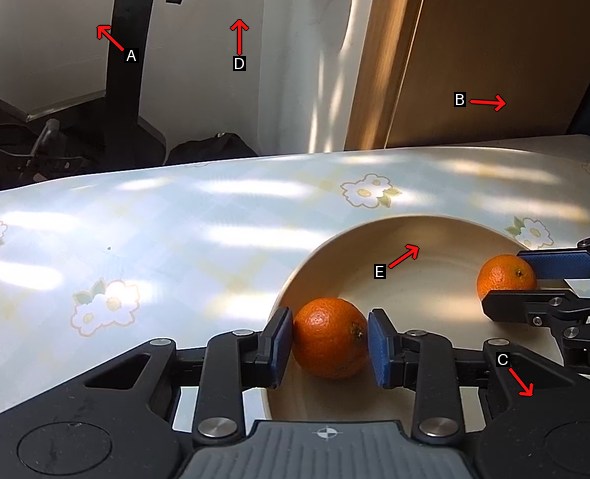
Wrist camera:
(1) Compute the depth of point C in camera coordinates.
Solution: ~6.2cm
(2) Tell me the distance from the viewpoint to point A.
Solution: ~66.1cm
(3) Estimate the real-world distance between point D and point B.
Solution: ~65.0cm
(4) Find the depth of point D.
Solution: ~75.9cm
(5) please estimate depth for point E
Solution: ~22.8cm
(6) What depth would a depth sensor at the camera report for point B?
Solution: ~35.2cm
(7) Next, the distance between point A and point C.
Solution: ~92.4cm
